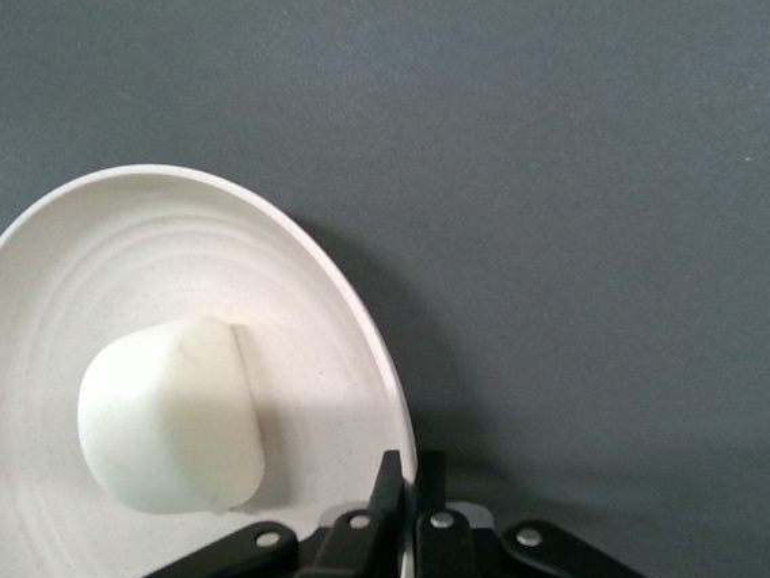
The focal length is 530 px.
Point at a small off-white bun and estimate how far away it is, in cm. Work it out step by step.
Pixel: (170, 438)
Edges: (145, 330), (186, 511)
Size in pixels = sqrt((186 - 145)^2 + (511 - 330)^2) = 186 px
Real size ≈ 5.6 cm
Distance = focal length * real size / size in pixels = 530 * 5.6 / 186 = 16.0 cm
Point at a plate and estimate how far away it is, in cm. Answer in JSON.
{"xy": [137, 247], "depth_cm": 18.1}
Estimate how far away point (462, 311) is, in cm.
17.2
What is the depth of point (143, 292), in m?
0.188
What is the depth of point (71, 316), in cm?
19.3
